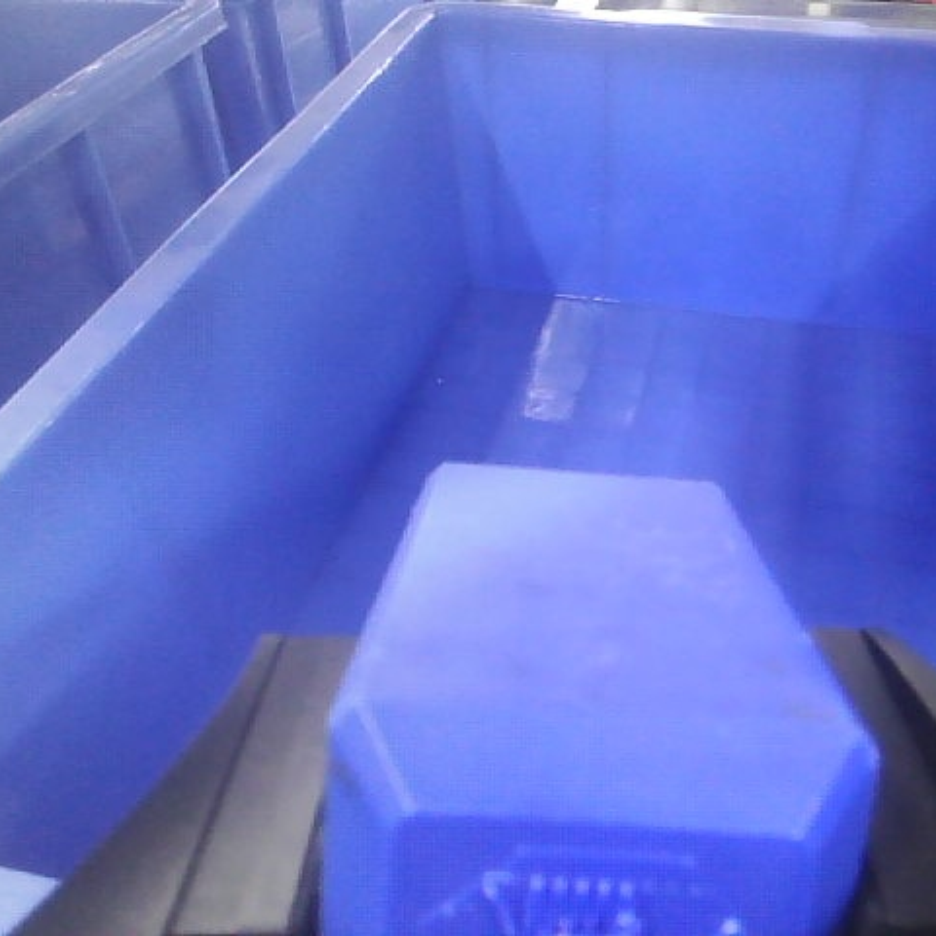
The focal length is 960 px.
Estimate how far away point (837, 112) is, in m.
0.497
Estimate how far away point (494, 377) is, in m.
0.539
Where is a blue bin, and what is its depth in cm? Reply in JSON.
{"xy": [860, 277], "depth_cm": 54.8}
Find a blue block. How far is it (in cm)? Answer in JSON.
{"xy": [593, 726], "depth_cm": 7.0}
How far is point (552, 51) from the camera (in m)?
0.513
